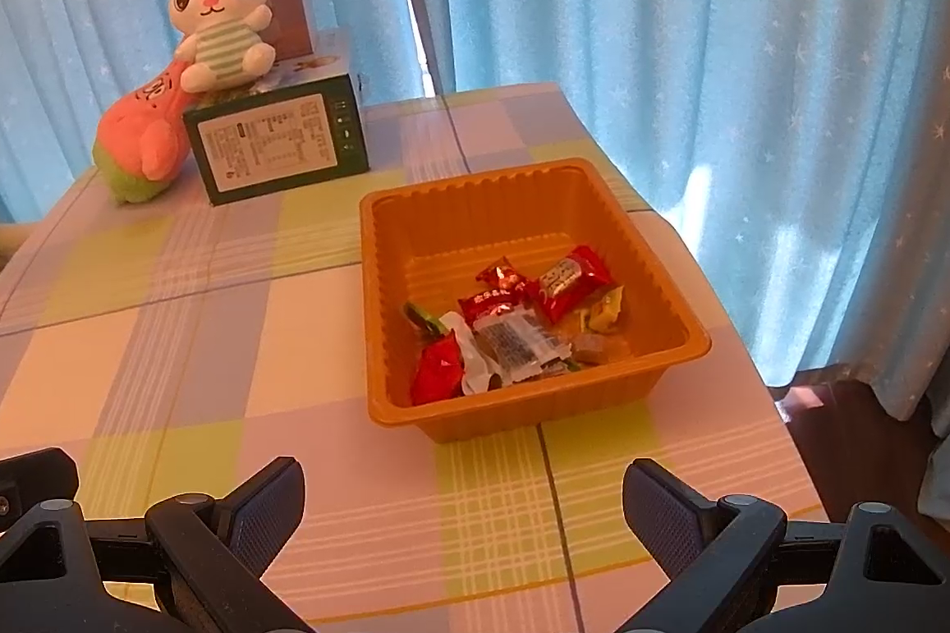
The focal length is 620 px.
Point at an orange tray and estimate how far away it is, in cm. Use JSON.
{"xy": [426, 236], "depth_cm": 56.2}
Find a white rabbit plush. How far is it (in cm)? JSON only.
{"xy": [217, 2], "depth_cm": 58.8}
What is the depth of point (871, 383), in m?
1.233
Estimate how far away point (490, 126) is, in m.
0.774
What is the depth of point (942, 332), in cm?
100.7
